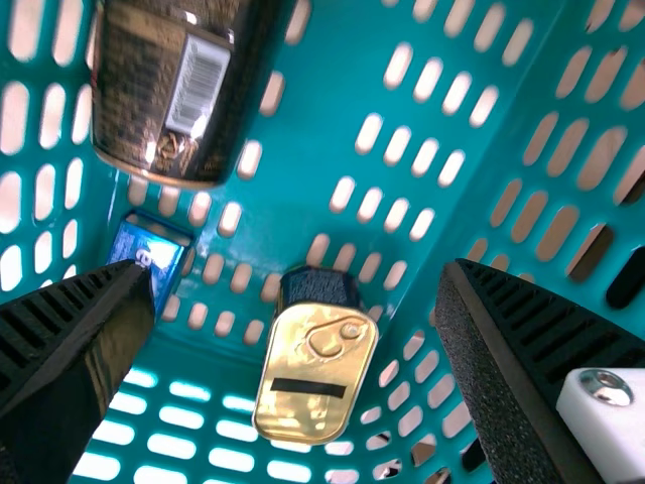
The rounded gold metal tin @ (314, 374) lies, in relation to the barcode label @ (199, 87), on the right side of it in the image.
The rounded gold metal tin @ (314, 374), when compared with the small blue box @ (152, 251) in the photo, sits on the right.
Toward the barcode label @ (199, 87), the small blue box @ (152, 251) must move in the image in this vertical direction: up.
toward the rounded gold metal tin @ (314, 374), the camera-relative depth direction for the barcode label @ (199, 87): farther
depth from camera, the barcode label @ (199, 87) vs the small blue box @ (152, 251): closer
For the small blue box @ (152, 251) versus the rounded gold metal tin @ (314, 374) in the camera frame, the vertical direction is up.
